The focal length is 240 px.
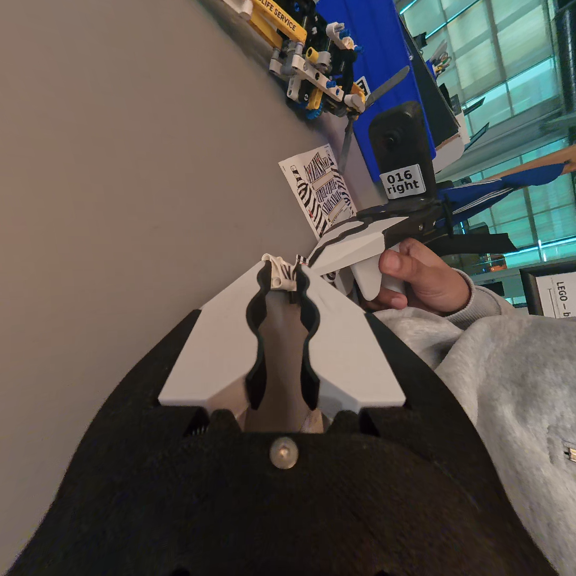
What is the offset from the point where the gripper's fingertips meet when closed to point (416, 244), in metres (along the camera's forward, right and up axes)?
(0.085, 0.126, 0.028)

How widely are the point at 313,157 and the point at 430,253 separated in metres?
0.159

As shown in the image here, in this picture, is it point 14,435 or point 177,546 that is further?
point 14,435

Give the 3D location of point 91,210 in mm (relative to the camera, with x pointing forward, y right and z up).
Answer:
(93, -76, 30)

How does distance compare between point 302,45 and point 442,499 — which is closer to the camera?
point 442,499

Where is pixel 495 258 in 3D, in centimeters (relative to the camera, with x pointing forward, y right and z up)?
(488.5, 419.3, 60.3)

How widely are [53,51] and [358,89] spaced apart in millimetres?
271

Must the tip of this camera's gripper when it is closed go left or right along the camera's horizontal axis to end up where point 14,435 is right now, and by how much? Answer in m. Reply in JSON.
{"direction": "left", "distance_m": 0.076}

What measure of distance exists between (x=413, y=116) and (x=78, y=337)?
266mm

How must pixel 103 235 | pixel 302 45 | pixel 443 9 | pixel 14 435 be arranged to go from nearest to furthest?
1. pixel 14 435
2. pixel 103 235
3. pixel 302 45
4. pixel 443 9

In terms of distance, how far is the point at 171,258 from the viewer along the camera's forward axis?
0.114m

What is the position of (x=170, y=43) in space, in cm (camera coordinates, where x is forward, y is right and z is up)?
(14.2, -6.9, 14.3)

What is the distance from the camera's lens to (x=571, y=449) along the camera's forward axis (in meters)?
0.152

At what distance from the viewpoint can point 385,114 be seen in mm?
213

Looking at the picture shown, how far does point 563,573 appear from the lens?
11.5cm

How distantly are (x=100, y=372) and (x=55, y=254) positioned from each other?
4.3cm

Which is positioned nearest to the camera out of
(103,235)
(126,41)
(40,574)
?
(40,574)

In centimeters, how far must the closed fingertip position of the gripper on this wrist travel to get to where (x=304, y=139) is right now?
18.1

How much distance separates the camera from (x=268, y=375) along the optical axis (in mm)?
146

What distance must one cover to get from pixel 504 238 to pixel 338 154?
1931 millimetres

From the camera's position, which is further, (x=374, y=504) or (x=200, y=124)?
(x=200, y=124)

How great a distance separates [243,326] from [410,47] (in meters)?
0.505

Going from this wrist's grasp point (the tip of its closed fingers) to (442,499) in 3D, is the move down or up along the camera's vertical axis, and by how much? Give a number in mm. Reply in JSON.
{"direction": "down", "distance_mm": 53}

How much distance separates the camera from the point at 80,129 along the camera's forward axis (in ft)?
0.316

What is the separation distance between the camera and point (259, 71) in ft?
0.707

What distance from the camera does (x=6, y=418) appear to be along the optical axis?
67 mm

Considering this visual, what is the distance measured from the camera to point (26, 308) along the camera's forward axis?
74mm
